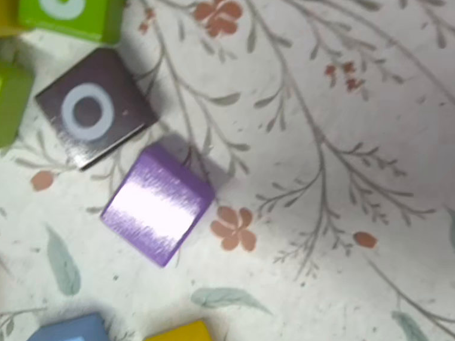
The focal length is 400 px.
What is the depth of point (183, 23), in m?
0.14
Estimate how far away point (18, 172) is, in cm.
16.4
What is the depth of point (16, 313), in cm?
17.7
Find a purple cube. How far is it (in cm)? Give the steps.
Location: (161, 199)
Opposite edges: (128, 241), (186, 167)
Apparent span = sqrt((186 - 128)^2 + (241 - 167)^2) = 94 px
Actual span: about 3.2 cm
Depth = focal length * actual span / apparent span = 400 * 3.2 / 94 = 13.6 cm
